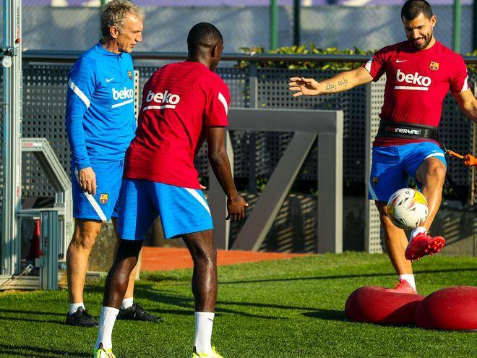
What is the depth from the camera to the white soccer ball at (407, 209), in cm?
1466.9
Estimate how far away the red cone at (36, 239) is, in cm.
1817.2
